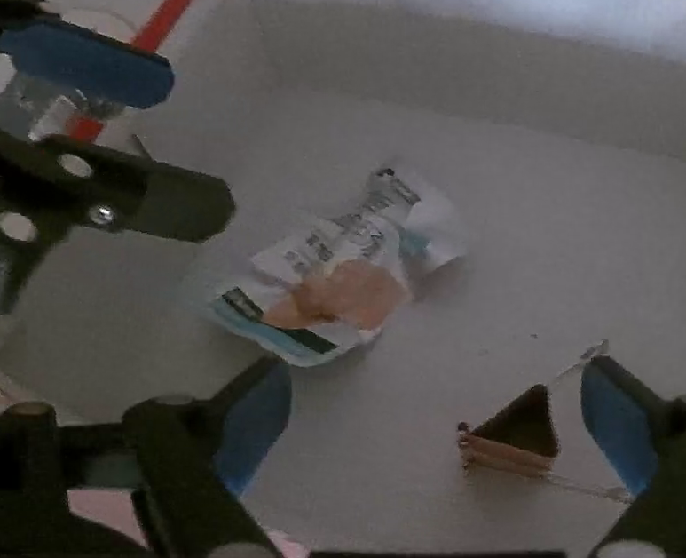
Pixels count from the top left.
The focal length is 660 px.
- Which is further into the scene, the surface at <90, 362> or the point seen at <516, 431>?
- the surface at <90, 362>
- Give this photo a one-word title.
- Grasping
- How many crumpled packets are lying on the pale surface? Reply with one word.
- One
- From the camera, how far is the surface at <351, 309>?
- 26.9 cm
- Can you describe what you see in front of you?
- A crumpled white packet with printed text and an orange-brown picture lies on a pale surface. Near it is a small triangular clip with thin metal wire handles. Dark gripper fingers with blue pads reach in from the edges of the view.
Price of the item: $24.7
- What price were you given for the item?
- The item's price is $24.7.
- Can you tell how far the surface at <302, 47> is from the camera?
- 31.3 cm
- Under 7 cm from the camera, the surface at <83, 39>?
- no
